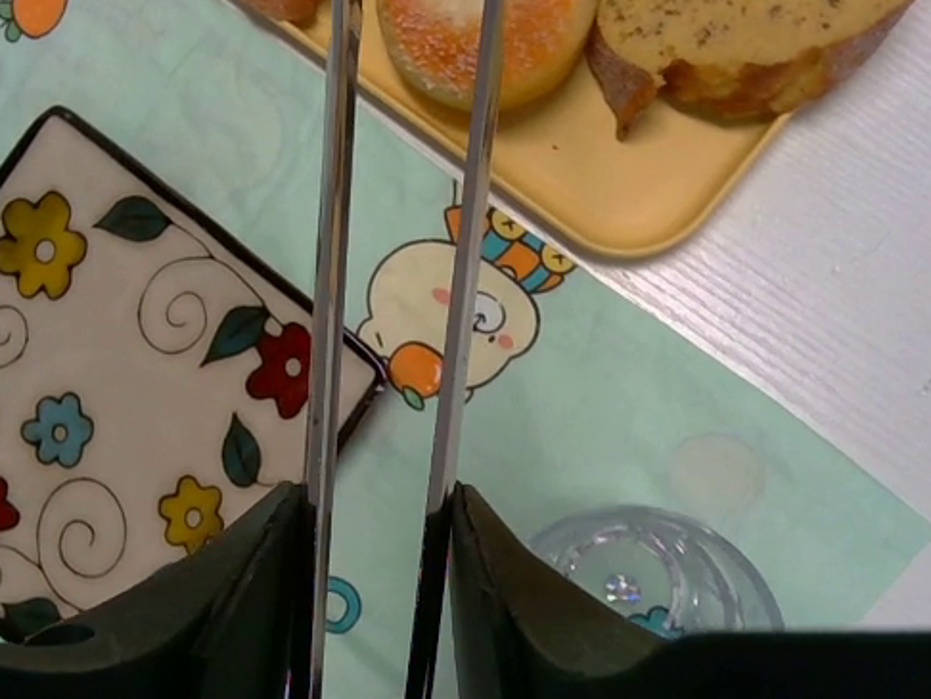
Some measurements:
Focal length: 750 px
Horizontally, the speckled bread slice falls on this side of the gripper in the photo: right
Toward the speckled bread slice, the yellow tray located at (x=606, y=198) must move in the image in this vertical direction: up.
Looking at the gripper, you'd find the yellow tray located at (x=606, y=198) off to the right in this shot.
